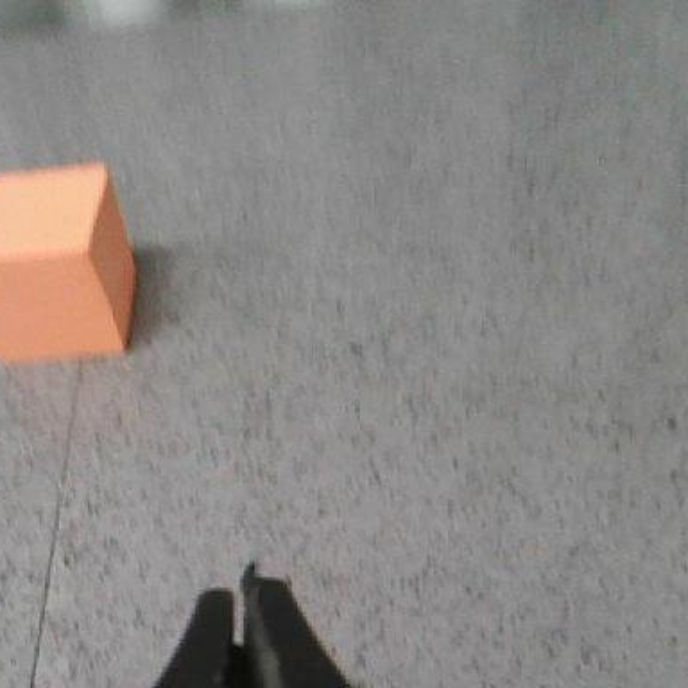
- What's the distance from my viewpoint to the orange cube?
- 35.9 cm
- Where does the orange cube sit laterally compared with the fingertips?
- 8.0 cm left
